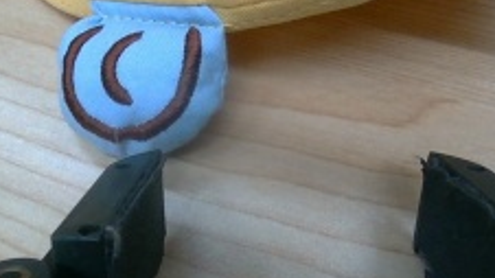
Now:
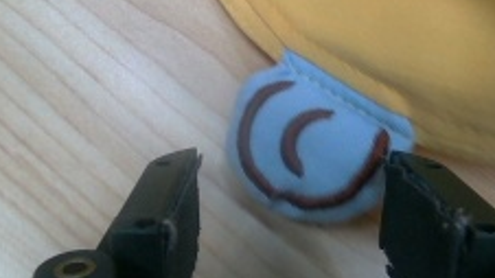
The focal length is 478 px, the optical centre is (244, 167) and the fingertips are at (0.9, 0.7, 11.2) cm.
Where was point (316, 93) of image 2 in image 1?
[125, 24]
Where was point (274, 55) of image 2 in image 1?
[86, 13]
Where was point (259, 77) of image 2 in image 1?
[70, 32]
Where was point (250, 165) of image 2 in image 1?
[83, 115]
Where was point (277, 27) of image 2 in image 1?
out of view
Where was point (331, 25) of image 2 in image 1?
out of view
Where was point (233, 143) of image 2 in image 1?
[63, 103]
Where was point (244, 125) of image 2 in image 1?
[66, 79]
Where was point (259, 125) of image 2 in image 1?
[80, 73]
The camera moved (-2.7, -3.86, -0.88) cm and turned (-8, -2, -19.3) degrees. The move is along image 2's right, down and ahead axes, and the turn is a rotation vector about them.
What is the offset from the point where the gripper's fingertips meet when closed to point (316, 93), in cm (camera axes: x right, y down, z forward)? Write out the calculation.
In image 1: (125, 24)
Lens distortion: small
Without the rotation = (125, 24) rotated by (8, 2, 19.3) degrees = (204, -81)
Disparity in y = -81 - 93 = -174 px
Pixels from centre = -81 - 167 = -248 px
Depth = (focal length · move down - pixels from centre · move ahead) / disparity = (478 · (-3.86) - (-248) · (-0.88)) / (-174) = (-1845.08 - 218.24) / (-174) = -2063.32 / (-174) = 11.9 cm
Right of the camera = (x - centre x) · depth / focal length = (316 - 244) · 11.9 / 478 = 1.8 cm
Down from the camera = (y - centre y) · depth / focal length = (93 - 167) · 11.9 / 478 = -1.8 cm
From the fingertips = (right, down, depth) - fingertips = (1.8, -1.8, 11.9) - (0.9, 0.7, 11.2) = (0.9, -2.5, 0.7) cm
Between the fingers? no
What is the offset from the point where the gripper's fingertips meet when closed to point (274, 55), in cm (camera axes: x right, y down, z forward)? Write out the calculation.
In image 1: (86, 13)
Lens distortion: small
Without the rotation = (86, 13) rotated by (8, 2, 19.3) degrees = (169, -106)
Disparity in y = -106 - 55 = -161 px
Pixels from centre = -106 - 167 = -273 px
Depth = (focal length · move down - pixels from centre · move ahead) / disparity = (478 · (-3.86) - (-273) · (-0.88)) / (-161) = (-1845.08 - 240.24) / (-161) = -2085.32 / (-161) = 13.0 cm
Right of the camera = (x - centre x) · depth / focal length = (274 - 244) · 13.0 / 478 = 0.8 cm
Down from the camera = (y - centre y) · depth / focal length = (55 - 167) · 13.0 / 478 = -3.0 cm
From the fingertips = (right, down, depth) - fingertips = (0.8, -3.0, 13.0) - (0.9, 0.7, 11.2) = (-0.1, -3.7, 1.8) cm
Between the fingers? no
